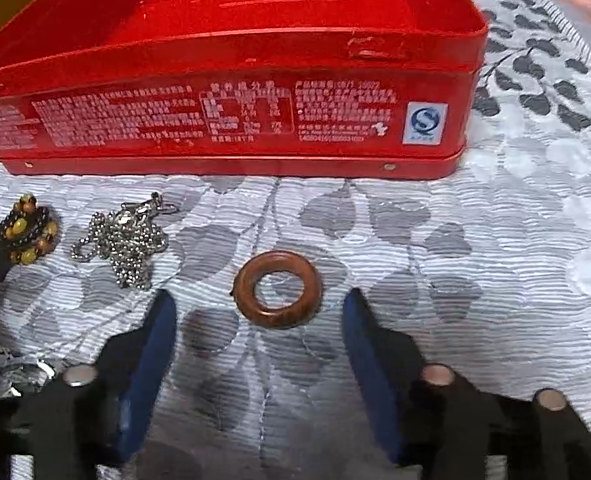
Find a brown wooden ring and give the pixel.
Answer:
[278,288]

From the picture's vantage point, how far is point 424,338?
4.93 inches

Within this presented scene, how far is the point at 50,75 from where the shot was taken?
129 mm

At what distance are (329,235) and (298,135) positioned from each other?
0.040m

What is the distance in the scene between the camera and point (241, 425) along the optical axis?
0.373 ft

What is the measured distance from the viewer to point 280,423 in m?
0.113

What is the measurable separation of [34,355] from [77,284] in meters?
0.035

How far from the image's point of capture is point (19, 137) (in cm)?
16.0

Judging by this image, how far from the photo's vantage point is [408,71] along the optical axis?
4.77 inches

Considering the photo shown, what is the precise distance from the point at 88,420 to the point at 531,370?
0.128 m

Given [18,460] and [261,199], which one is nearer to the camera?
[18,460]

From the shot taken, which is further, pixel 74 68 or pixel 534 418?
pixel 74 68

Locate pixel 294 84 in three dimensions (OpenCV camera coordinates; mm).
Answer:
(0, -52, 130)

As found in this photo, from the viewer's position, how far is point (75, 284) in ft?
0.476

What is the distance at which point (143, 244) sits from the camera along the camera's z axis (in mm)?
152

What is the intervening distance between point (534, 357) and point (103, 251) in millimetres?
168

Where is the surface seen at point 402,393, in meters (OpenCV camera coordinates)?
(0.022, 0.032, 0.076)

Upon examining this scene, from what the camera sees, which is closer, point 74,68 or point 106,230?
point 74,68
